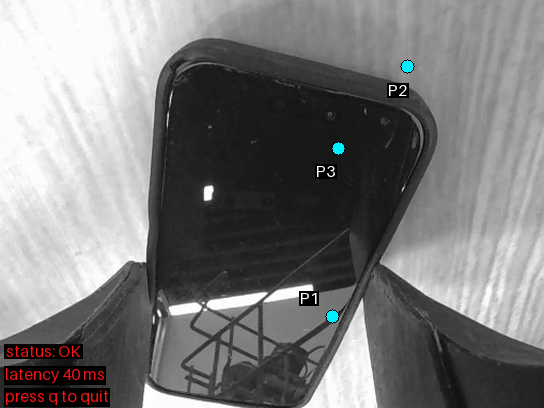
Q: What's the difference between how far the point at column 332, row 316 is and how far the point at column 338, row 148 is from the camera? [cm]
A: 3.0 centimetres.
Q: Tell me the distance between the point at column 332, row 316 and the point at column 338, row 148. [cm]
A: 6.1 centimetres.
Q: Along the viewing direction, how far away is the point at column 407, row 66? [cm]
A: 11.7 centimetres.
